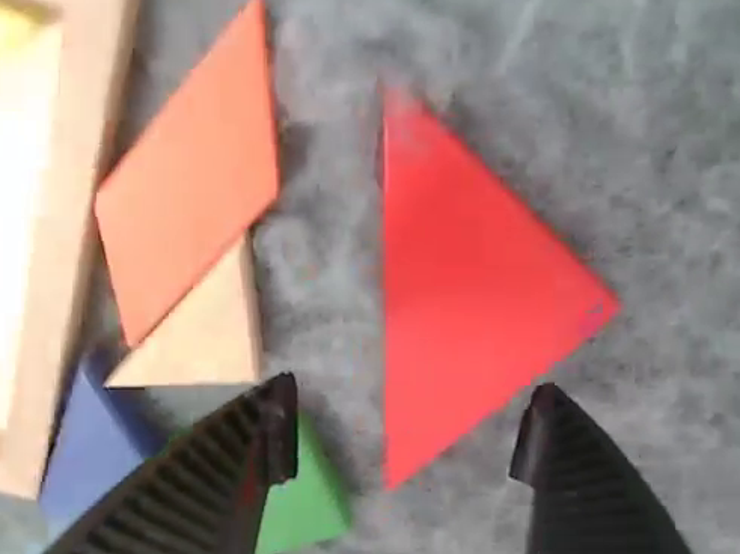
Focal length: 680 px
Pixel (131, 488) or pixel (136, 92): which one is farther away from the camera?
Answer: pixel (136, 92)
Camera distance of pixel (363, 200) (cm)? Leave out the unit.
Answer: 13.9
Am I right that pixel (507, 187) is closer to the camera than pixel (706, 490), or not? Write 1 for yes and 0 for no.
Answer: 1
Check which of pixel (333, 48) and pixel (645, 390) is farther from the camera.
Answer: pixel (645, 390)
